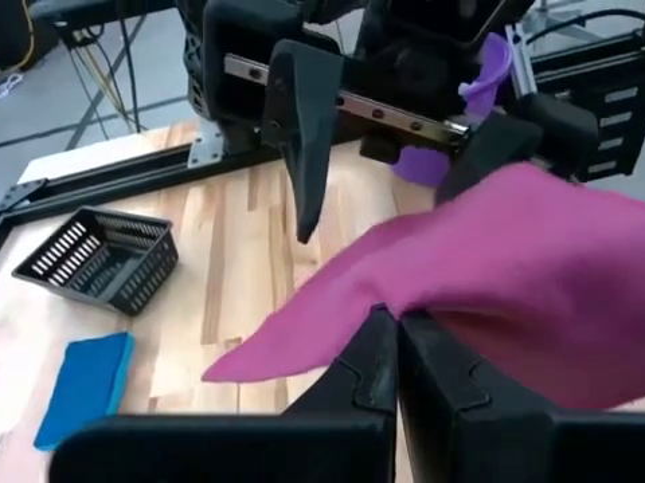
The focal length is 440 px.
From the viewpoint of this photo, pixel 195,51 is 20.5 in away.
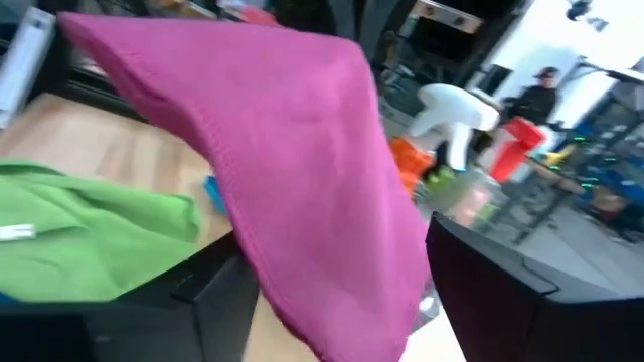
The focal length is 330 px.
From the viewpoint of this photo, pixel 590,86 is 137.5 in away.
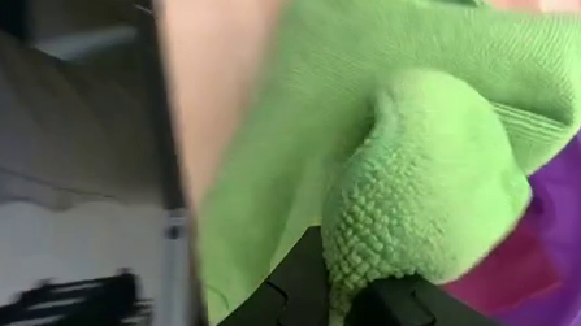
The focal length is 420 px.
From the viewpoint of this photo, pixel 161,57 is 12.1 in away.
